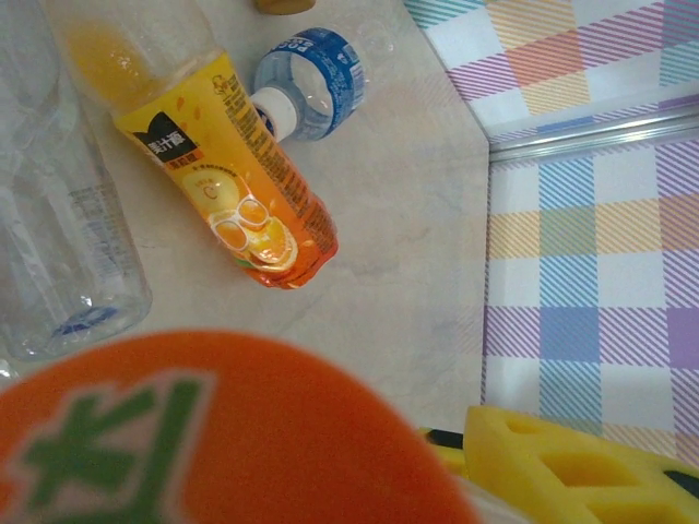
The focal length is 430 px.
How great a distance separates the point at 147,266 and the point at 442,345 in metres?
0.42

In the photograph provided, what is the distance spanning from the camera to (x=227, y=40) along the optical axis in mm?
276

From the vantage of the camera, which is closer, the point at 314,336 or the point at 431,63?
the point at 314,336

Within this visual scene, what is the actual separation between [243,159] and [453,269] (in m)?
0.45

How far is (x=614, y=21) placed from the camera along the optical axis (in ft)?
1.69

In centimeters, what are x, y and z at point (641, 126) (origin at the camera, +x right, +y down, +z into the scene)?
(48.2, -22.2, 68.5)

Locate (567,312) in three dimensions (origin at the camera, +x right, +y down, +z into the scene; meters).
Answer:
(0.372, 0.082, 0.707)

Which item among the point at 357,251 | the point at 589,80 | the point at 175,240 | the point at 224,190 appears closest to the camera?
the point at 224,190

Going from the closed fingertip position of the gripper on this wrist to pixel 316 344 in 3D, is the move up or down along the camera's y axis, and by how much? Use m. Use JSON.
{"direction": "down", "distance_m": 0.029}

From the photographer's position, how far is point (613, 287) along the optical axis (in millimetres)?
679

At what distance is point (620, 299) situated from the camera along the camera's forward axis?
670 mm

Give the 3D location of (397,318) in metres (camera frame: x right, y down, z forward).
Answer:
(0.057, 0.058, 0.453)

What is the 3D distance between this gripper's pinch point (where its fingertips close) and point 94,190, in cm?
13.5

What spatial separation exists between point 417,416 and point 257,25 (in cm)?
41.5

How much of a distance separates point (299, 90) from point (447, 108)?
1.325 feet

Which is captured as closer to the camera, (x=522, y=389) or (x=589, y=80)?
(x=589, y=80)

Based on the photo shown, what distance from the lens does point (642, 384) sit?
0.63 meters

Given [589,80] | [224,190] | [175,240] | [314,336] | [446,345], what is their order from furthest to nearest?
[589,80]
[446,345]
[314,336]
[175,240]
[224,190]

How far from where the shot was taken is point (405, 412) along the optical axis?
460 mm

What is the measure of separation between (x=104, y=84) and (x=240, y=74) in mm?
114

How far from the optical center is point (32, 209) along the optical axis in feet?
0.47

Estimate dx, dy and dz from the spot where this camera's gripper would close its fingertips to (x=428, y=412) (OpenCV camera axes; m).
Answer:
(0.101, 0.142, 0.417)

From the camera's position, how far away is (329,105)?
0.27 metres

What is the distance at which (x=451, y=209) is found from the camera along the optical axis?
60.5 centimetres

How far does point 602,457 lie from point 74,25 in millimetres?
234

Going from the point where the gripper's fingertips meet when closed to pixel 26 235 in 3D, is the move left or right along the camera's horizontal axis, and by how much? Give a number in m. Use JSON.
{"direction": "left", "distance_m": 0.107}
